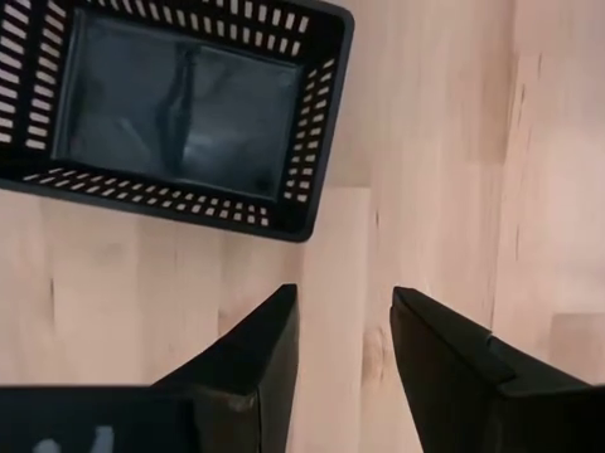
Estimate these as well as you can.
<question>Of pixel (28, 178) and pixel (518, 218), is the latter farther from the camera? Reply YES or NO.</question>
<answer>YES</answer>
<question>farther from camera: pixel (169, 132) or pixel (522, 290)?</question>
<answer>pixel (522, 290)</answer>
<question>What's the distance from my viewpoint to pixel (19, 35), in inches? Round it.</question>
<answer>7 in</answer>
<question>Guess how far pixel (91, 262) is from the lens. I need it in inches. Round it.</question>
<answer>9 in</answer>
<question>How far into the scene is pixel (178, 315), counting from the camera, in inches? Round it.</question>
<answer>10 in</answer>
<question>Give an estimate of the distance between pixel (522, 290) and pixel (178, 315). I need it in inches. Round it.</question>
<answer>9 in</answer>
